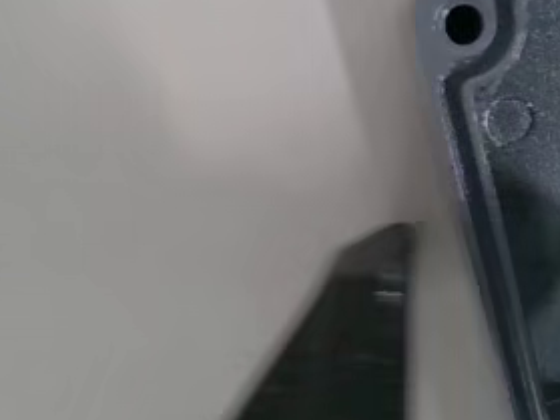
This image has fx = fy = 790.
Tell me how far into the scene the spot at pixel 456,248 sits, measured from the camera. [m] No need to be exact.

0.10

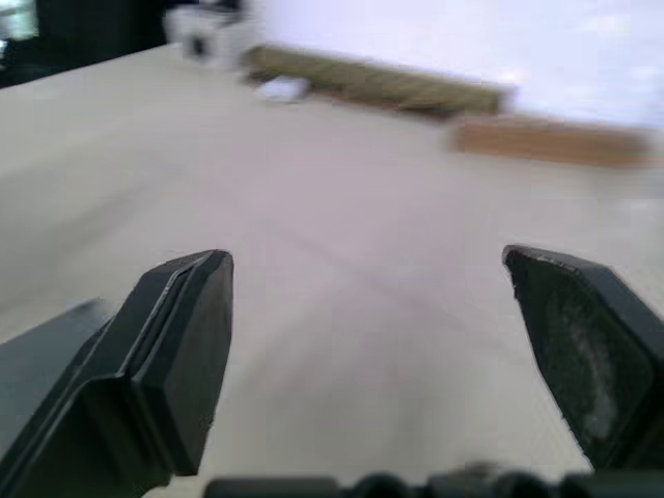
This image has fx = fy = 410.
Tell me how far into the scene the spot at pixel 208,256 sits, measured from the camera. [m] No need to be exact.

0.09

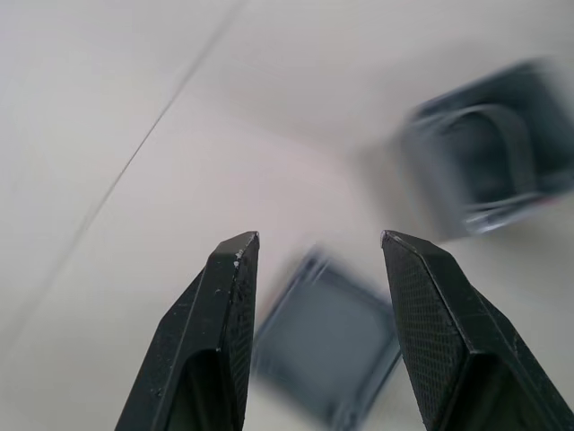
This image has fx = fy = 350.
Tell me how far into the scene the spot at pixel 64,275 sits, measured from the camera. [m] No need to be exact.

0.21

